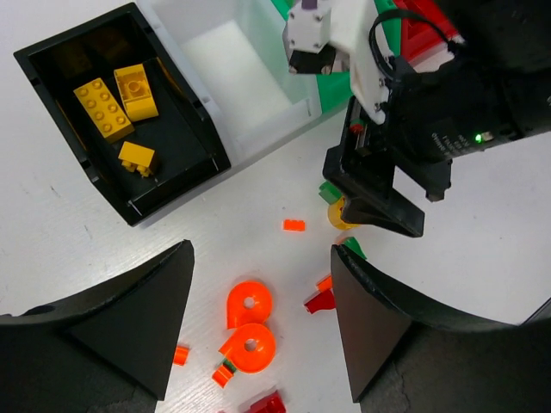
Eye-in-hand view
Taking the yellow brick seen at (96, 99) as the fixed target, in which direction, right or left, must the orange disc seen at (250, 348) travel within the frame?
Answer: left
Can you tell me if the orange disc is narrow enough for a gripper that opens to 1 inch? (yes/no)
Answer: no
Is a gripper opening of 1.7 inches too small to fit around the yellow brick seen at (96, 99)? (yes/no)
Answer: no
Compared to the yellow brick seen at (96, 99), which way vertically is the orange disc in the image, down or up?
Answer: down
